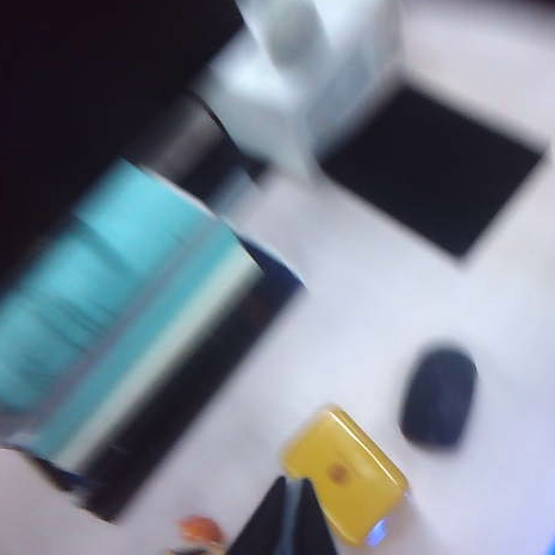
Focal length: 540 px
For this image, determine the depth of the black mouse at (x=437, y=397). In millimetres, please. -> Looks like 501 millimetres.
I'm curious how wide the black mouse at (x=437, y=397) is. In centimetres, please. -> Best guess: 6.2 centimetres.
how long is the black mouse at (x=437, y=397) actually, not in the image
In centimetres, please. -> Probably 9.9 centimetres.
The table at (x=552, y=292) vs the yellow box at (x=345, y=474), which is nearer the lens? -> Going with the yellow box.
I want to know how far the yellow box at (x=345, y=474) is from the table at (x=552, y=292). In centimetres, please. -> My estimate is 29.5 centimetres.
